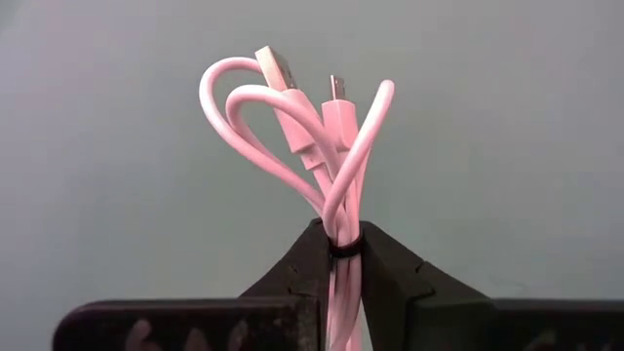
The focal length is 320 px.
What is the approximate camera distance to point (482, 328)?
0.040 meters

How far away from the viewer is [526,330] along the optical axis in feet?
0.116

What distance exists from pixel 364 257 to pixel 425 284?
0.029 meters

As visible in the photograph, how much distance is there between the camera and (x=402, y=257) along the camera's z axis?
7.6 centimetres

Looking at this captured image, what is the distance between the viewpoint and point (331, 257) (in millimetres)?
89

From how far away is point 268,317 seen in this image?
0.034 metres

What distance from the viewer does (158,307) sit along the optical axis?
1.34 inches

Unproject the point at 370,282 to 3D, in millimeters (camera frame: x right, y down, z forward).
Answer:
(15, 28, 86)

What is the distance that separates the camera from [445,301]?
0.184 ft

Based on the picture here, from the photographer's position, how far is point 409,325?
6.2 centimetres

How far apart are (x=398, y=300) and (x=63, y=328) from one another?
0.186 feet

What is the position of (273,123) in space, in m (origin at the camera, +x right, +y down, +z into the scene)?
(-0.021, -0.029, 0.163)

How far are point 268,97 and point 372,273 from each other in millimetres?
52

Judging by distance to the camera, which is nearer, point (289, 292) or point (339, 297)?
point (289, 292)

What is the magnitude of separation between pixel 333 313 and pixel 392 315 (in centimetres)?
2.6

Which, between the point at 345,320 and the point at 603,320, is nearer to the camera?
the point at 603,320

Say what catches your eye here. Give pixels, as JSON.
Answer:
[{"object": "white USB-C cable", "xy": [312, 137]}]

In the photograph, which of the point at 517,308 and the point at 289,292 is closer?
the point at 517,308
